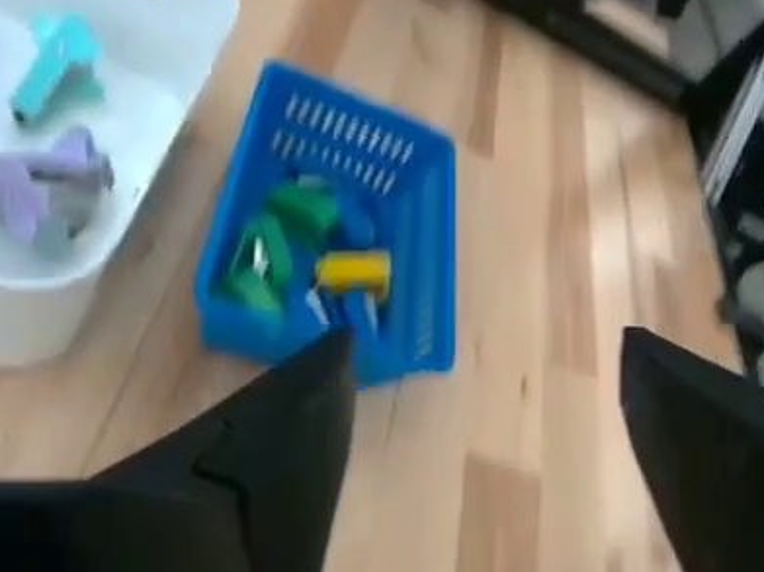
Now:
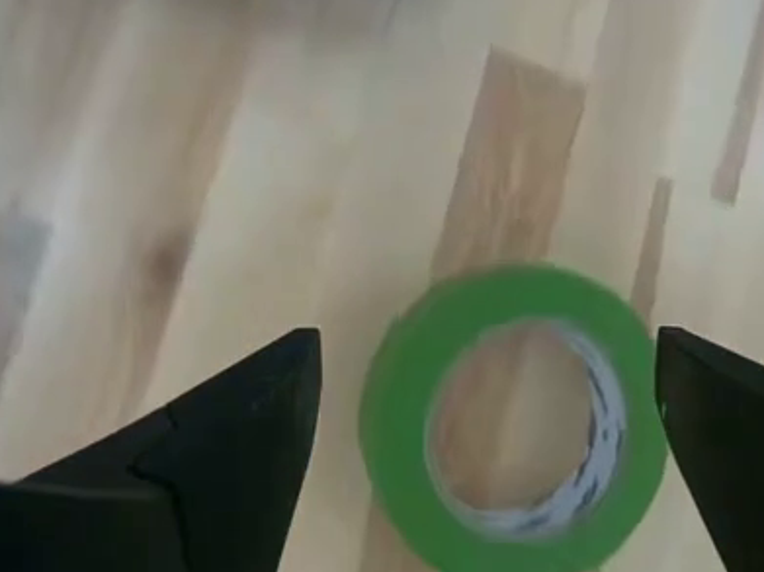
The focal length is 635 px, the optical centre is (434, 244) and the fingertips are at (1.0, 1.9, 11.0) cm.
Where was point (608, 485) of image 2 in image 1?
out of view
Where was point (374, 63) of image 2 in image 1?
[379, 473]
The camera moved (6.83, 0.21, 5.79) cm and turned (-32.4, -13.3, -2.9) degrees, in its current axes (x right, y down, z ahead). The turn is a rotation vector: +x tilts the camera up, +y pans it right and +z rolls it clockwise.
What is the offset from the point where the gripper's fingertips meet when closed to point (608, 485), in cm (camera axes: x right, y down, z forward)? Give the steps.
Match in image 1: out of view, so can't triangulate
Estimated depth ≈ 24.2 cm
Right of the camera = (x − centre x) × depth ÷ focal length = (608 − 434) × 24.2 ÷ 635 = 6.6 cm
Down from the camera = (y − centre y) × depth ÷ focal length = (485 − 244) × 24.2 ÷ 635 = 9.2 cm
Offset = (right, down, depth) − fingertips = (6.6, 9.2, 24.2) − (1.0, 1.9, 11.0) = (5.6, 7.3, 13.2) cm
Is that point where the fingertips would close? no
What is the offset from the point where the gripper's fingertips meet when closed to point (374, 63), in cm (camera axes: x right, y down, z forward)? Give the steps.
Match in image 1: (379, 473)
Lens distortion: small
Corrected for the turn = (379, 473) rotated by (32.4, 13.3, 2.9) degrees = (528, 102)
Parallax in x = 528 − 374 = 154 px
Pixels from centre = 528 − 434 = 94 px
Depth = (focal length × move right − pixels from centre × move ahead) ÷ parallax = (635 × 6.83 − 94 × 5.79) ÷ 154 = (4337.05 − 544.26) ÷ 154 = 3792.79 ÷ 154 = 24.6 cm
Right of the camera = (x − centre x) × depth ÷ focal length = (374 − 434) × 24.6 ÷ 635 = -2.3 cm
Down from the camera = (y − centre y) × depth ÷ focal length = (63 − 244) × 24.6 ÷ 635 = -7.0 cm
Offset = (right, down, depth) − fingertips = (-2.3, -7.0, 24.6) − (1.0, 1.9, 11.0) = (-3.3, -8.9, 13.6) cm
Is that point where the fingertips would close? no
